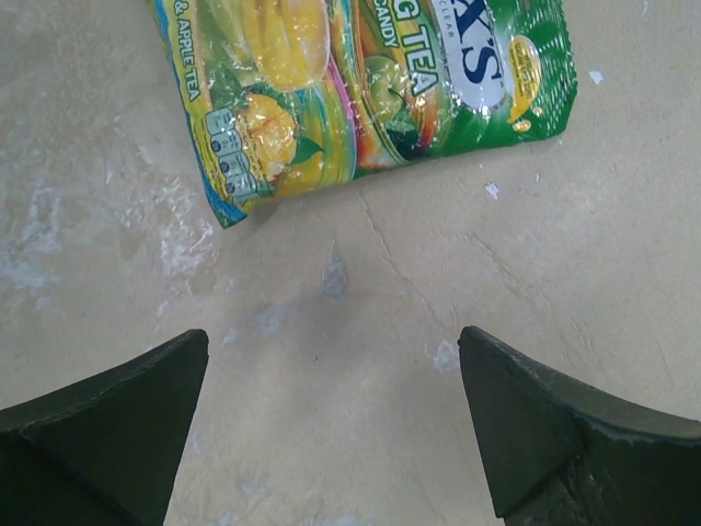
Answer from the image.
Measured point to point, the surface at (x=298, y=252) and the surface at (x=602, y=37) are 174 mm apart.
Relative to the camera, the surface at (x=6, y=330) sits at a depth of 199 mm.
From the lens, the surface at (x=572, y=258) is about 212 mm away.
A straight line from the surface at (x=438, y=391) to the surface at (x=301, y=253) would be 99 mm long.
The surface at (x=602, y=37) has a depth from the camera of 196 mm.
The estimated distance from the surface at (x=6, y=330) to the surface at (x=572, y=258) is 276 mm.
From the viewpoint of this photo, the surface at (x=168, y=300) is 202 mm away.
